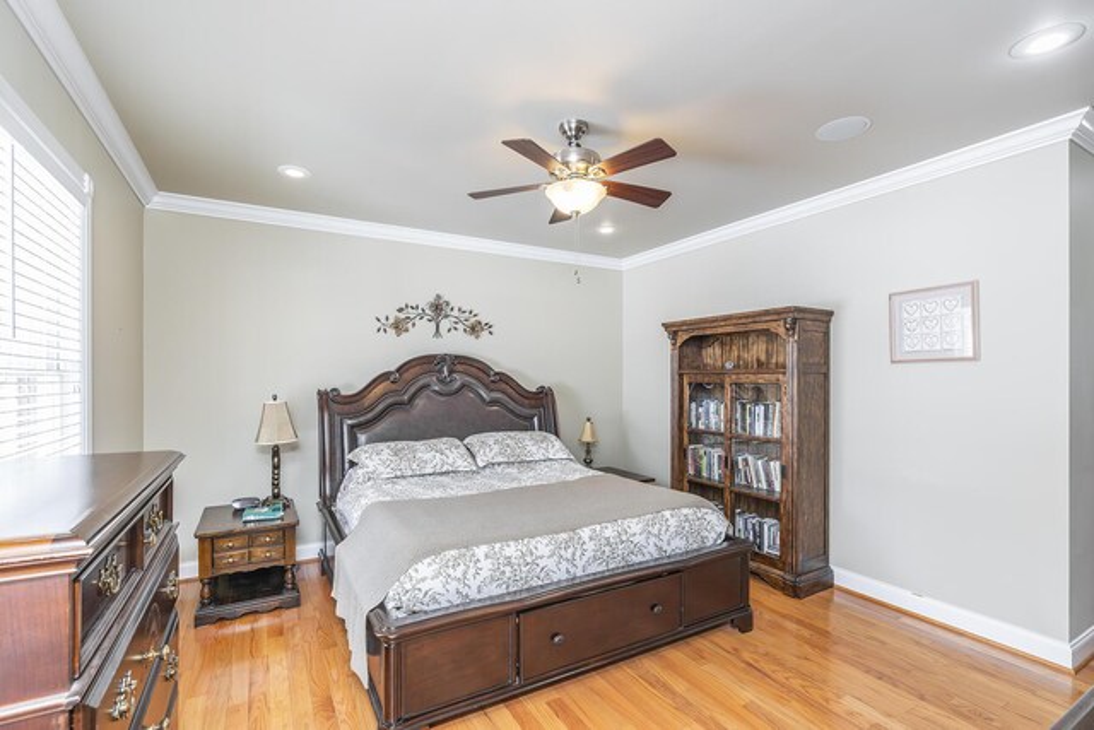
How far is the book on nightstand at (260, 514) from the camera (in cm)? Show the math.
Opposite edges: (241, 518), (284, 510)
Real size ≈ 27.3 cm
Apparent size = √((284 − 241)² + (518 − 510)²) = 44 px
Focal length ≈ 540 px
Depth = focal length × real size ÷ apparent size = 540 × 27.3 ÷ 44 = 335.0 cm
